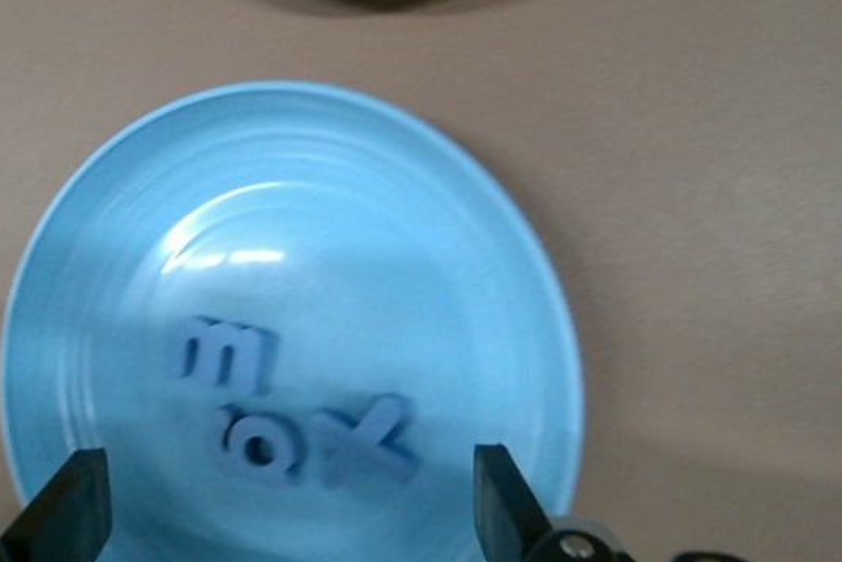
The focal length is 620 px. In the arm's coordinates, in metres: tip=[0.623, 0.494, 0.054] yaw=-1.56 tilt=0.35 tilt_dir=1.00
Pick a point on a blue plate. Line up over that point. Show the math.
Blue plate: pixel (282, 300)
Where the gripper would land: (345, 413)
Gap right in the image ≈ -0.025 m
Gap up in the image ≈ 0.039 m
Image right, in the arm's axes = (cos(yaw), sin(yaw)) = (cos(-1.56), sin(-1.56)) = (0.011, -1.000)
Image up, in the arm's axes = (-sin(yaw), cos(yaw)) = (1.000, 0.011)
Move = gap right × image right + gap up × image up = -0.025 × (0.011, -1.000) + 0.039 × (1.000, 0.011) = (0.039, 0.025) m
Target = tip + move = (0.623, 0.494) + (0.039, 0.025) = (0.662, 0.519) m
Distance to move = √(0.039² + 0.025²) = 0.046 m
Lined up before the move (within 0.02 m)? 0.046 ≥ 0.02, so no
